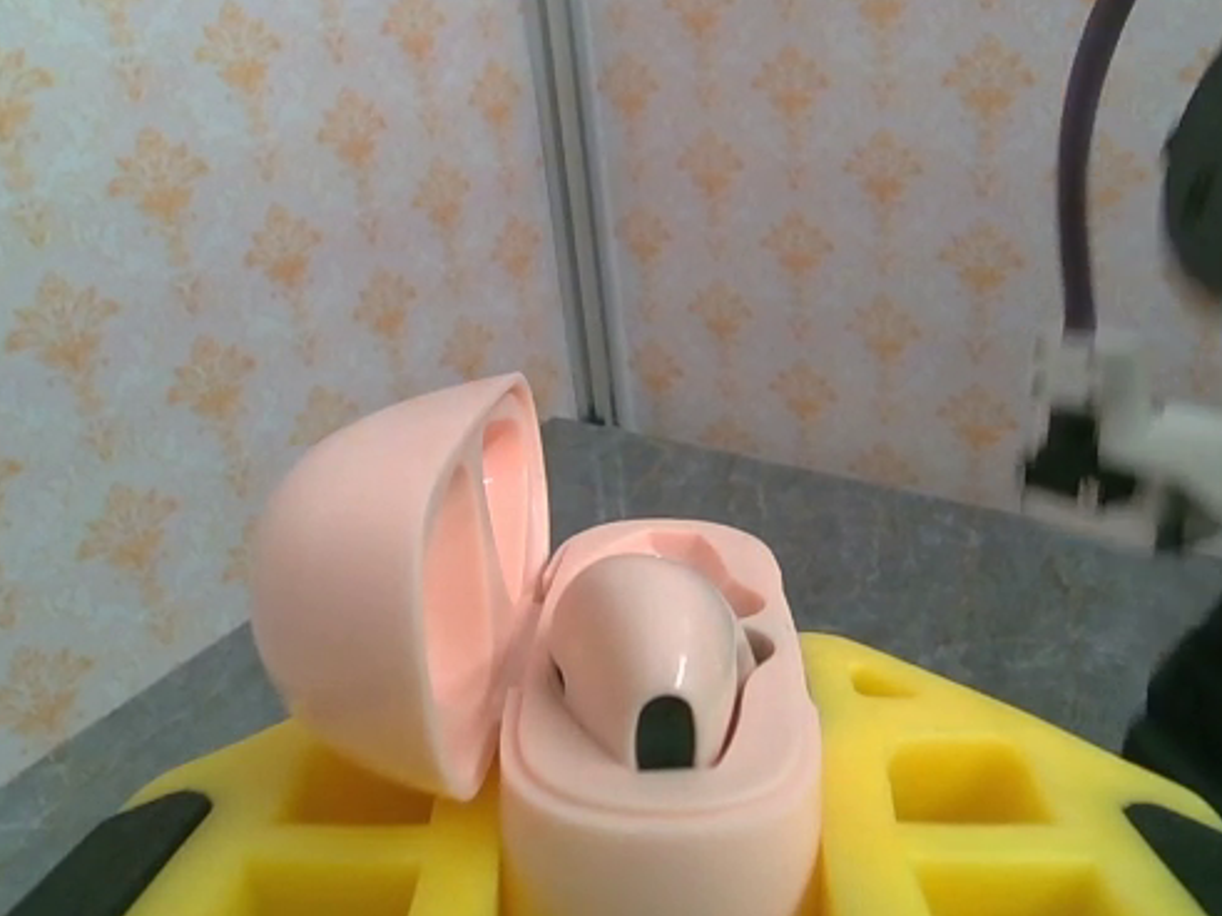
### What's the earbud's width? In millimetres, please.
Around 13 mm across.

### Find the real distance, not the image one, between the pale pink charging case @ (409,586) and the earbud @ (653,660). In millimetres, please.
15 mm or so.

